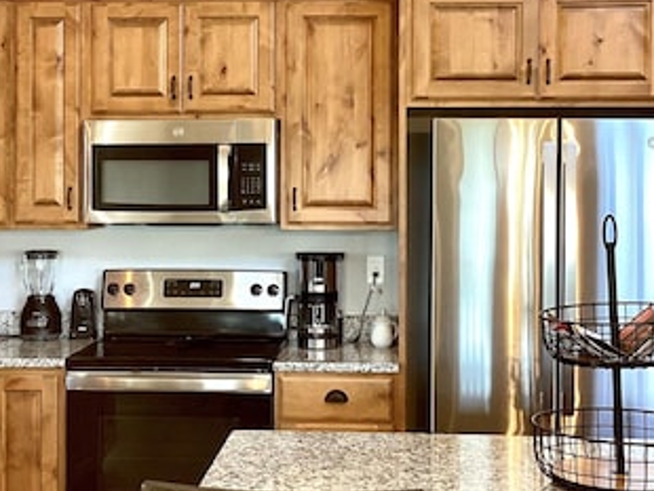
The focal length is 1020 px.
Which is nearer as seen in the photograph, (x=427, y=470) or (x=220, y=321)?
(x=427, y=470)

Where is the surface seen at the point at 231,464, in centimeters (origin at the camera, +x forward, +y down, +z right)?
(215, 46, -20)

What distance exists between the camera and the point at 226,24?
3781 mm

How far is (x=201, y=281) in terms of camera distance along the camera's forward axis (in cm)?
413

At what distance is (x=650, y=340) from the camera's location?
1882mm

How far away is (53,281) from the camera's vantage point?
4.22 metres

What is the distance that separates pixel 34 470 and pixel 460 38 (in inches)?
84.3

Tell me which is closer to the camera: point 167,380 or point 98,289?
point 167,380

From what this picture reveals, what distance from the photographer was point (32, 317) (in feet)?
13.4

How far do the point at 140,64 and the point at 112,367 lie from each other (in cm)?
114

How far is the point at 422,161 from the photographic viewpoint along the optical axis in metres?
3.45

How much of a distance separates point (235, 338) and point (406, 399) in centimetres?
92

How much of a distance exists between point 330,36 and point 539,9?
0.77 m

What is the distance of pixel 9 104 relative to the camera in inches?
151

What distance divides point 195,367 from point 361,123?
3.54ft

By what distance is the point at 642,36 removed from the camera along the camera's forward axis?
349cm

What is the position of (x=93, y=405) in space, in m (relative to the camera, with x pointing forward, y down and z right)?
(3.59, 0.56, -0.82)

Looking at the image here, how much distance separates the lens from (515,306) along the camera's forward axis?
129 inches

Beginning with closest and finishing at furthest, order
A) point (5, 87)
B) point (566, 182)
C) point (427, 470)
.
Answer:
point (427, 470) → point (566, 182) → point (5, 87)

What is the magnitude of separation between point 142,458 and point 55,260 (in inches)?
40.3

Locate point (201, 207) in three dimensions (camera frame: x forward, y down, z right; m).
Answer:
(3.81, -0.14, -0.47)

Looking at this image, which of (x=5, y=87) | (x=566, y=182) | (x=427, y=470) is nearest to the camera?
(x=427, y=470)

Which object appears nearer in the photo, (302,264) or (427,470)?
(427,470)
